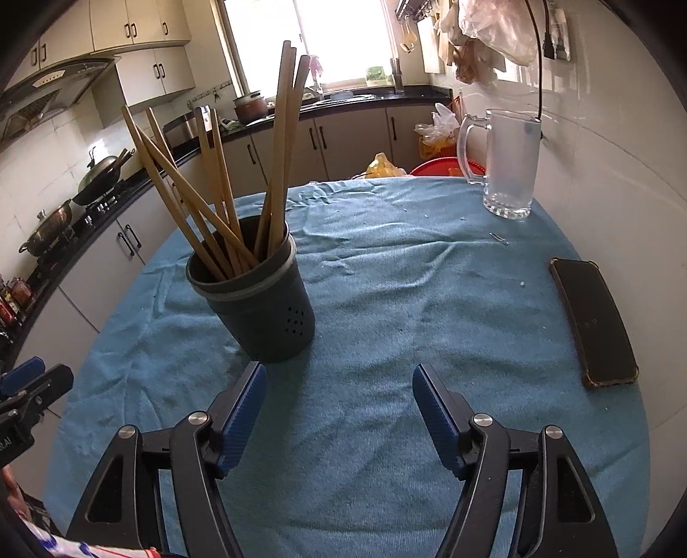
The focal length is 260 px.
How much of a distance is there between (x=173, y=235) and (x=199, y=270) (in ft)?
1.28

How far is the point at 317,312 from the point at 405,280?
9.6cm

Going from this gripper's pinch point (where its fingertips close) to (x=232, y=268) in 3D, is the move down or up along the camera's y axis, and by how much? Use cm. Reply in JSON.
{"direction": "up", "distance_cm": 5.9}

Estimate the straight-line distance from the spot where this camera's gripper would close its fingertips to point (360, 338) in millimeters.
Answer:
99

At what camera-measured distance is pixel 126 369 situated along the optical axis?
0.792 ft

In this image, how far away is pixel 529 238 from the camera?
27.7 centimetres

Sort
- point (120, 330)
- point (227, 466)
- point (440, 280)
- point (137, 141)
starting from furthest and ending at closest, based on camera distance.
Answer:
point (120, 330) → point (440, 280) → point (137, 141) → point (227, 466)

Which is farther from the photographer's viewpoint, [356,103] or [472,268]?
[356,103]

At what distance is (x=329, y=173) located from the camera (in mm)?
1357

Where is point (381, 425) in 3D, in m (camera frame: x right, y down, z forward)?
(0.030, 0.092, 0.171)

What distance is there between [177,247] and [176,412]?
337mm

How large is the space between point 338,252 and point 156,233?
1160mm

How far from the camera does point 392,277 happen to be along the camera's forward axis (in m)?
0.27

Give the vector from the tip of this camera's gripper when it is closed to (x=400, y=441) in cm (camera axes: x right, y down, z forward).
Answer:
(4.2, 6.4, 3.1)

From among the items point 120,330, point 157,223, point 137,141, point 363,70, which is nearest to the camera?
point 137,141

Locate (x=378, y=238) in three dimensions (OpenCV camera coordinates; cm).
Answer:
(4.9, -7.2, 32.0)

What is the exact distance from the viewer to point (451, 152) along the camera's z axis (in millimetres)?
958

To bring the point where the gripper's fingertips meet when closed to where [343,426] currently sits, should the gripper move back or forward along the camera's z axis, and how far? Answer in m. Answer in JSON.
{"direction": "forward", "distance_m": 0.046}

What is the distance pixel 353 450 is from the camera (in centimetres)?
16.2

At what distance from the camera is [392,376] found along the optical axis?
197mm

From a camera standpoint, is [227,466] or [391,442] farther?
[391,442]

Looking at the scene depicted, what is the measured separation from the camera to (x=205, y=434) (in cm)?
7.0

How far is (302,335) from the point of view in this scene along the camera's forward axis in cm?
21.9

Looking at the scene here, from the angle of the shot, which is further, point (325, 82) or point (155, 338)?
point (325, 82)

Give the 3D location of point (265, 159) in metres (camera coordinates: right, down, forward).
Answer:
(-0.421, -0.782, 1.317)

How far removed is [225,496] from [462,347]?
226mm

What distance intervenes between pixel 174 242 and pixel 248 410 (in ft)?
1.57
